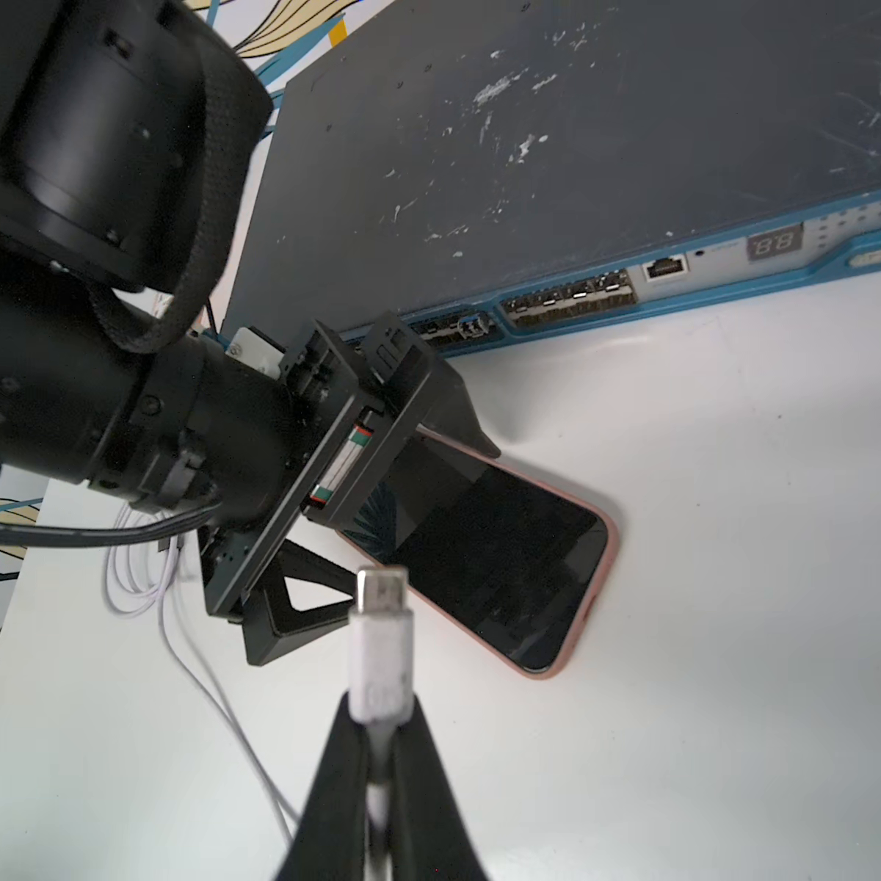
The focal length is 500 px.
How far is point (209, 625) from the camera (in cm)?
35.6
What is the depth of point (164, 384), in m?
0.148
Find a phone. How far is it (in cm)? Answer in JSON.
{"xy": [503, 548], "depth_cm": 23.6}
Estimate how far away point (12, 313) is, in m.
0.123
